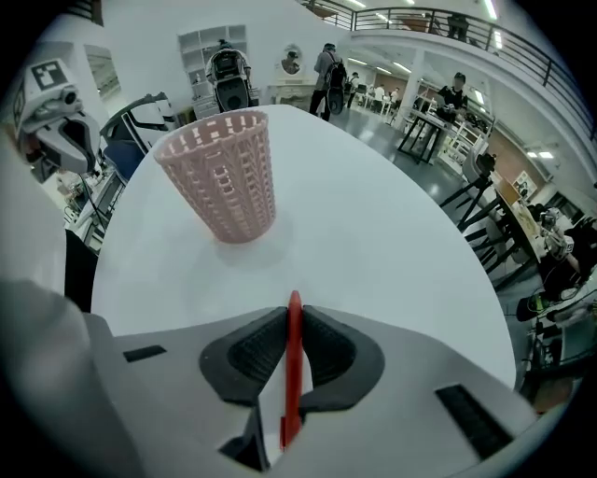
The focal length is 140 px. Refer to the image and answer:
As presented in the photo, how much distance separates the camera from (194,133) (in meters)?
0.10

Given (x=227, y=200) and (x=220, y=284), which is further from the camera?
(x=220, y=284)

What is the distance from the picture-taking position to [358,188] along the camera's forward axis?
211 millimetres

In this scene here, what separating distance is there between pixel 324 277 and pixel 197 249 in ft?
0.49

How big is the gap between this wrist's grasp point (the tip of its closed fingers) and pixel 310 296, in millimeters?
29

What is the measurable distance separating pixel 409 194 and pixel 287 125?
381 mm

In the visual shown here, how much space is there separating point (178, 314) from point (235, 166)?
154 millimetres

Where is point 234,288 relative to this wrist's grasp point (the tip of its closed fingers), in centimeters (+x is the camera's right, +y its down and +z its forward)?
(-5.5, 0.0, 2.2)

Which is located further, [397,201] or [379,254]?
[397,201]

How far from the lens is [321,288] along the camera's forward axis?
0.431 feet

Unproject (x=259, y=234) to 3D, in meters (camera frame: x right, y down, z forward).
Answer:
(-0.042, -0.001, 0.158)

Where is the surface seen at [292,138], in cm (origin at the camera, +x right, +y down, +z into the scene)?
(-1.1, -23.8, 30.7)

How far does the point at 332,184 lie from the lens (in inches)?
8.38

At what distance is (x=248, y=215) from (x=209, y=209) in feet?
0.12

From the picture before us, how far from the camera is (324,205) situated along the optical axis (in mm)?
188

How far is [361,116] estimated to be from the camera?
3.23m

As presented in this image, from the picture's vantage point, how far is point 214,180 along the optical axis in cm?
8.7

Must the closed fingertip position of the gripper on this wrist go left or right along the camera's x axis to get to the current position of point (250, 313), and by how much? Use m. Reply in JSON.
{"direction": "left", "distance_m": 0.036}

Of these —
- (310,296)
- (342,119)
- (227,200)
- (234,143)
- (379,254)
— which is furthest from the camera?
(342,119)

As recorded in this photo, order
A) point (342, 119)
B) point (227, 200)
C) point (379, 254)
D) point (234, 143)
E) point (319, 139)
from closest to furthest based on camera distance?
point (234, 143) < point (227, 200) < point (379, 254) < point (319, 139) < point (342, 119)

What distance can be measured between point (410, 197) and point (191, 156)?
11.98 inches

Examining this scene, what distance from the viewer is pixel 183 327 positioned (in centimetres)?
10.4

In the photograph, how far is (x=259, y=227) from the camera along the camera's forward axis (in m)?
0.15

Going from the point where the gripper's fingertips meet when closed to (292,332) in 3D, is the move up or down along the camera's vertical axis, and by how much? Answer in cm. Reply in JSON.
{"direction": "down", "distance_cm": 2.4}

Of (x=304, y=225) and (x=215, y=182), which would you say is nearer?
(x=215, y=182)

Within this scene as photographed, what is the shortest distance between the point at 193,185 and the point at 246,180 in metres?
0.04

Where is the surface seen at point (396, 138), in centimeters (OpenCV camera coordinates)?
(227.3, -220.4, 242.6)
